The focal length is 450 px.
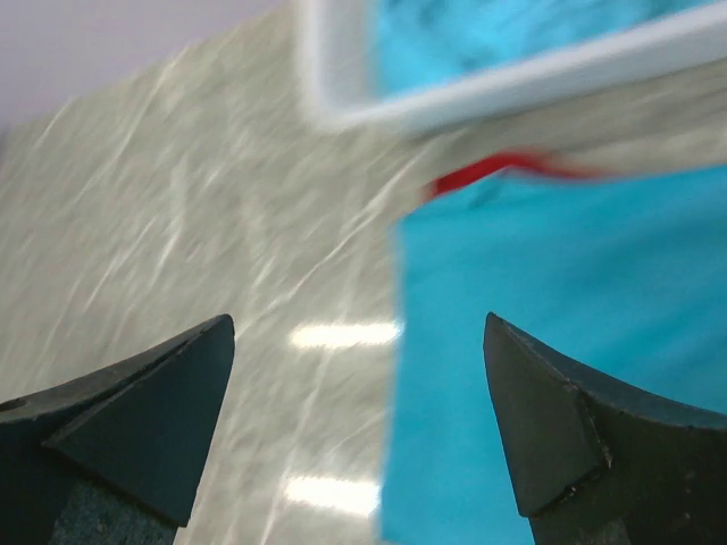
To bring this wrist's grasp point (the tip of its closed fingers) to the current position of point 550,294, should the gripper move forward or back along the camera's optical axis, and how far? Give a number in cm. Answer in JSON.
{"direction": "forward", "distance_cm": 8.5}

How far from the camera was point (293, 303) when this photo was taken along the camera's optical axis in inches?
16.87

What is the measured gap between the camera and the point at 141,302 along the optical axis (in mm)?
528

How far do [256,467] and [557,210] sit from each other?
0.342 m

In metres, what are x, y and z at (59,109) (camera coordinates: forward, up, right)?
(0.710, 0.259, -0.502)

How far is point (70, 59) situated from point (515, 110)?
60.8 centimetres

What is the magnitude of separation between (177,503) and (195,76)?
58.0cm

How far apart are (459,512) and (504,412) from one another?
13.6 centimetres

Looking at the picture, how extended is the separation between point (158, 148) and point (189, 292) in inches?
8.29

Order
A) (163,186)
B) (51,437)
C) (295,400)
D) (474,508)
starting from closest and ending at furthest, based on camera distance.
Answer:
(51,437) → (474,508) → (295,400) → (163,186)

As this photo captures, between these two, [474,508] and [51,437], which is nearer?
[51,437]

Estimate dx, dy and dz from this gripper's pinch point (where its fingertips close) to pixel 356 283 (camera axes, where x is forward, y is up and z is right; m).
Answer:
(0.253, 0.007, -0.009)

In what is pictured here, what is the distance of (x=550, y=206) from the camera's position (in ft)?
0.818

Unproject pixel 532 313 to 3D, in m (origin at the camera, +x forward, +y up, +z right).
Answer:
(0.237, -0.023, 0.085)

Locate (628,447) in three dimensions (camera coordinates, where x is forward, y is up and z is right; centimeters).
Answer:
(6.3, -2.5, 3.7)

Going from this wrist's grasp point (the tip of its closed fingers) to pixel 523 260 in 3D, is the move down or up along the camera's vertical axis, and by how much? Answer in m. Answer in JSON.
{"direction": "up", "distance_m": 0.024}

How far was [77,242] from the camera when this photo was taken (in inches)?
24.17

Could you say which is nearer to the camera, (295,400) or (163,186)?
(295,400)

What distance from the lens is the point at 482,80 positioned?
27.0 centimetres

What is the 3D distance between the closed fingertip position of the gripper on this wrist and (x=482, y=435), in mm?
124

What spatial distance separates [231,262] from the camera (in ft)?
1.558

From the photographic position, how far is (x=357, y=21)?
1.268 ft

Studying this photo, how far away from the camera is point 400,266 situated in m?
0.286

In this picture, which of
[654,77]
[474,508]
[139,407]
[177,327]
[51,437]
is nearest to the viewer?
[51,437]

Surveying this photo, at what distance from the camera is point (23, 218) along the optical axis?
694 millimetres

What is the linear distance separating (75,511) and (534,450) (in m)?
0.090
